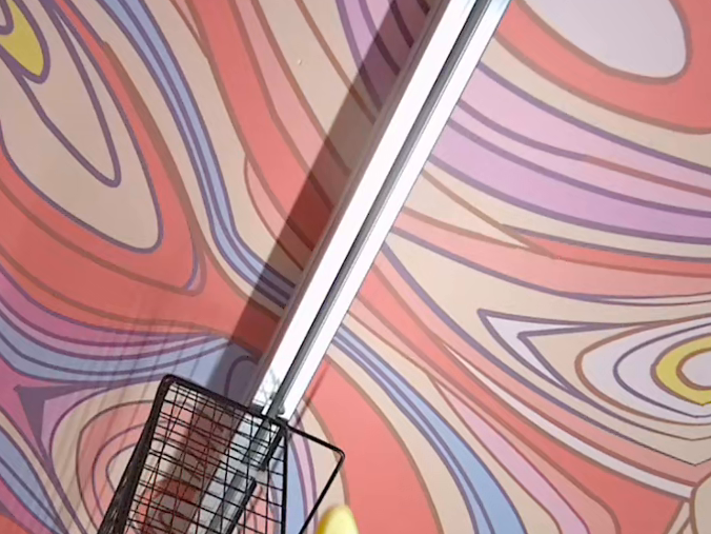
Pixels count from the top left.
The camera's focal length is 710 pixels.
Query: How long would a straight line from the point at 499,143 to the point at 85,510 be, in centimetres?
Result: 39.7
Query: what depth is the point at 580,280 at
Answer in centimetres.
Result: 49.7
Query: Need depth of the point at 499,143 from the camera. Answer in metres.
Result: 0.455
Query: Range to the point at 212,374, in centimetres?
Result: 49.5
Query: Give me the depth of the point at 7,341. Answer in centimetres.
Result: 46.8
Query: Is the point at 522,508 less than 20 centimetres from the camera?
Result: no
